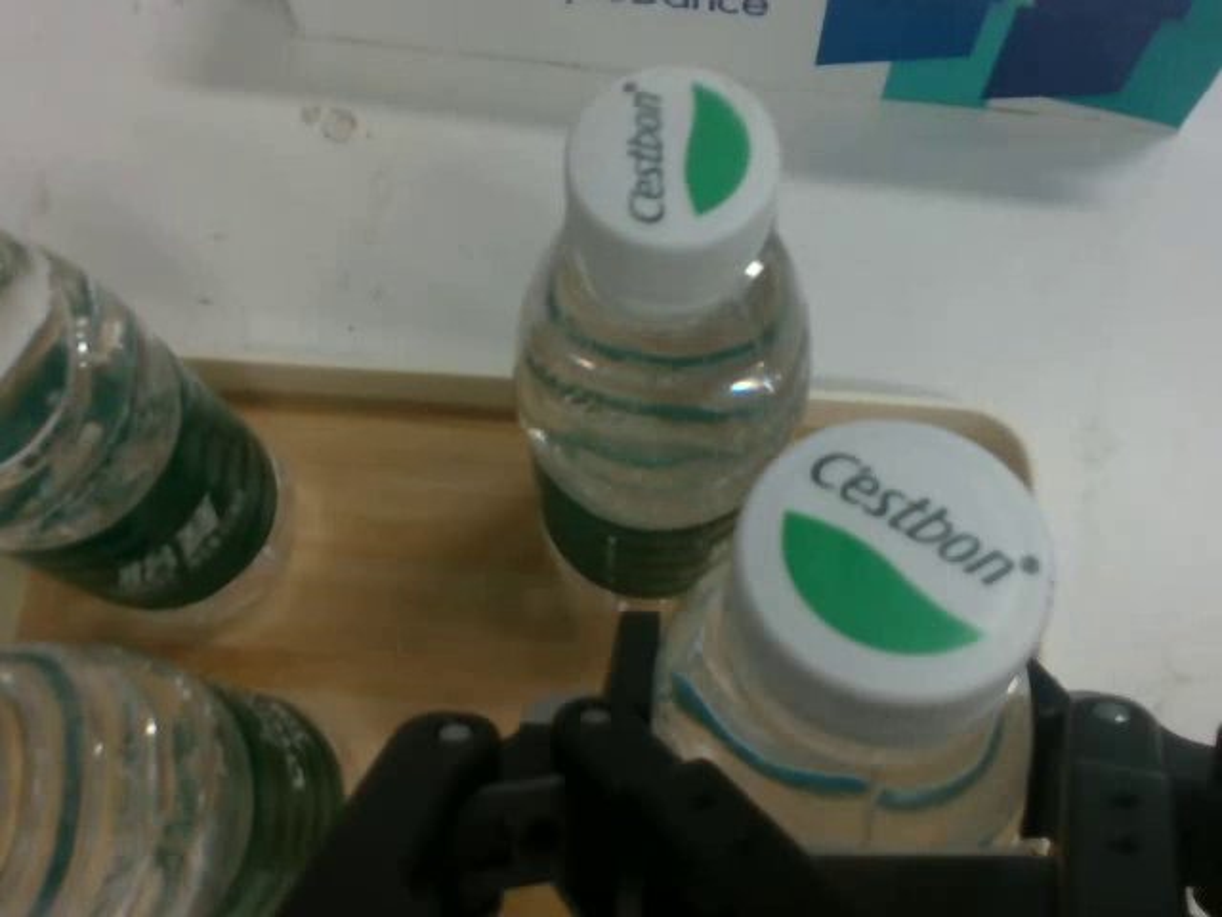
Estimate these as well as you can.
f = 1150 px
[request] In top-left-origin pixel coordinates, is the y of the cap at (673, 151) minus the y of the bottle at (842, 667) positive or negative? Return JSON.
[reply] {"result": "negative"}
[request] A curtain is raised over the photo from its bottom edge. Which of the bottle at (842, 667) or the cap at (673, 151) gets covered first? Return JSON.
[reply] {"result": "the bottle"}
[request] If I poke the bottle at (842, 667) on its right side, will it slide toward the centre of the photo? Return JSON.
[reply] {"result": "yes"}
